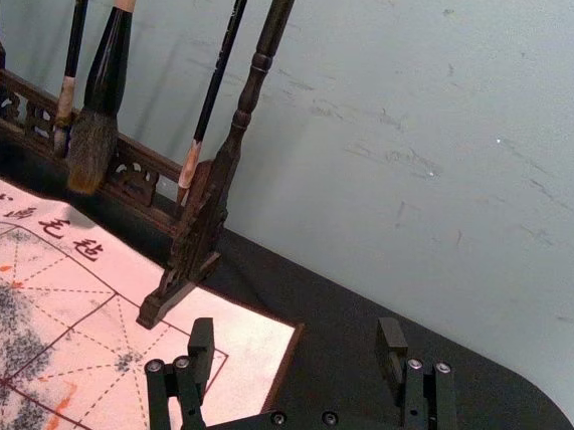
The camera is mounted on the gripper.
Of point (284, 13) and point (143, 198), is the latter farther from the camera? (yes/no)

yes

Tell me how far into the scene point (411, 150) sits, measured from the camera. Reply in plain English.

The distance from the camera to point (411, 150) is 0.375 m.

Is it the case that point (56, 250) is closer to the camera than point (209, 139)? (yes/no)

yes

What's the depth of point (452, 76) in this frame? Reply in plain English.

The distance between the lens and point (452, 76) is 0.347 m.

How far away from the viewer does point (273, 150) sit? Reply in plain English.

By my estimate, point (273, 150) is 0.408 m from the camera.

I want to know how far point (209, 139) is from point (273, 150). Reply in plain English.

A straight line from point (209, 139) to point (273, 150) would be 0.071 m long.

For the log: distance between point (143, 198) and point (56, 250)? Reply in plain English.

The distance from point (143, 198) to point (56, 250) is 0.079 m.

